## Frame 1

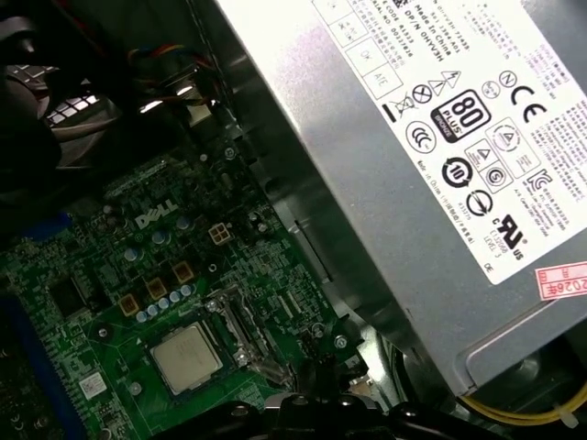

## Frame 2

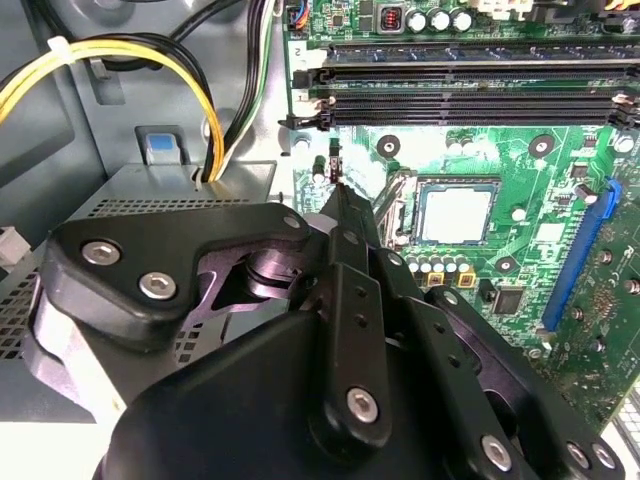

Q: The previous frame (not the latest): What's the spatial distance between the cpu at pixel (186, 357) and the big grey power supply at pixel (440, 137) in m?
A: The distance separating the cpu at pixel (186, 357) and the big grey power supply at pixel (440, 137) is roughly 0.185 m.
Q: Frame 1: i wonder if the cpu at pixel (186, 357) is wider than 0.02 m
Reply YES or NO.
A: YES
